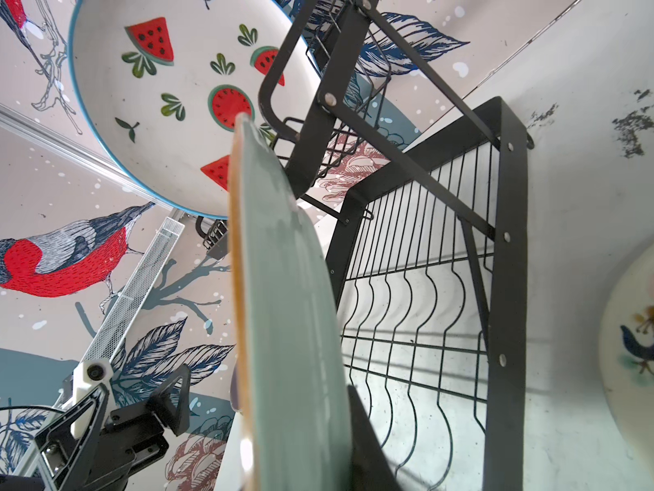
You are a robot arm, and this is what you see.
Depth estimate for point x=424, y=36, please. Reply in plain English.
Answer: About 43.8 centimetres.
Give me the range from the camera to point x=44, y=53. Reply in plain English.
Answer: It's roughly 56.4 centimetres from the lens.
Given point x=608, y=251 and point x=43, y=120, return the one farther from the camera. Reply in plain English.
Answer: It would be point x=43, y=120.
Point x=612, y=357 or point x=462, y=413, farther from camera? Reply in plain English.
Answer: That would be point x=612, y=357.
What's the camera depth reading for point x=480, y=128? Reply in plain English.
Answer: The depth is 26.4 centimetres.
